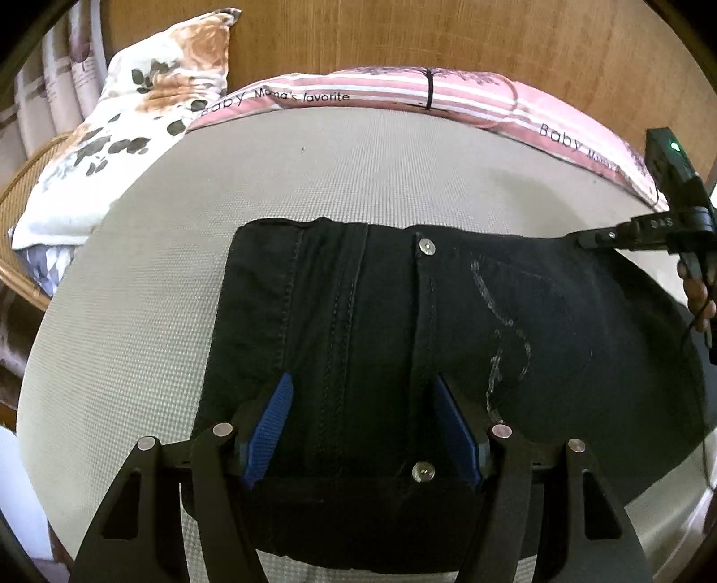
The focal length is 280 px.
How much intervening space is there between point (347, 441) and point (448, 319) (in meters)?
0.076

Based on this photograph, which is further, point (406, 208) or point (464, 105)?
point (464, 105)

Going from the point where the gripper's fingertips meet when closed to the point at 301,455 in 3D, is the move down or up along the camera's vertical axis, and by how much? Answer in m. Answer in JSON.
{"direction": "down", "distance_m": 0.027}

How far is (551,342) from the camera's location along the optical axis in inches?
5.26

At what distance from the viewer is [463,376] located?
12.1 centimetres

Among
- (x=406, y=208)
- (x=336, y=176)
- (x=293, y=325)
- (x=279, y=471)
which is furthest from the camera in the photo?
(x=336, y=176)

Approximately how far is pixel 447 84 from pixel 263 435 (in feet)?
1.551

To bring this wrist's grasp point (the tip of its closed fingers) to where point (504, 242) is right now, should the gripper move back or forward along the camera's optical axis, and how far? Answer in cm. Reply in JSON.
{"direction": "forward", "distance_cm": 3.7}

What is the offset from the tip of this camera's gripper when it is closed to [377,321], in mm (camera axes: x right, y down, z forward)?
(9, -26, 0)

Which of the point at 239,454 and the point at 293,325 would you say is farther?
the point at 293,325

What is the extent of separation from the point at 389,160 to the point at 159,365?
28.1 cm

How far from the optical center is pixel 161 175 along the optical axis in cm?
26.7

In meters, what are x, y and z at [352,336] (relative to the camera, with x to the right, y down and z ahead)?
(-0.003, 0.015, 0.126)

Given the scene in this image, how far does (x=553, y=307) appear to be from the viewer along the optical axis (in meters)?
0.146

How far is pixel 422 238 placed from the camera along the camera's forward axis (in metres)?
0.155

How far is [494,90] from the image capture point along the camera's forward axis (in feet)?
0.985

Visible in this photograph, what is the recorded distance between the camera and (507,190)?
0.254 metres

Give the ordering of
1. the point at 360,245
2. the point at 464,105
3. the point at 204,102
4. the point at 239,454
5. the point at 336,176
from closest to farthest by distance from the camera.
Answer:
1. the point at 239,454
2. the point at 360,245
3. the point at 336,176
4. the point at 464,105
5. the point at 204,102

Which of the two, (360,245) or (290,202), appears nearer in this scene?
(360,245)

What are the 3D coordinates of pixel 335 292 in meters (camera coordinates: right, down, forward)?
(-0.012, -0.005, 0.136)

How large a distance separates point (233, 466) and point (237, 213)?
0.210 metres

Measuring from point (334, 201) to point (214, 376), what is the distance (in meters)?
0.170

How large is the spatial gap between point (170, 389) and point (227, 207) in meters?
0.165

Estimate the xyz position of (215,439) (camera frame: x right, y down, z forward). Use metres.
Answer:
(-0.042, 0.039, 0.065)

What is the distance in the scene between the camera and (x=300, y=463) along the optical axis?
0.319 feet

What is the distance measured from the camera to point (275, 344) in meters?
0.124

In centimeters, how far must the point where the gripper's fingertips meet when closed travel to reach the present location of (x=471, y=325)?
6.2
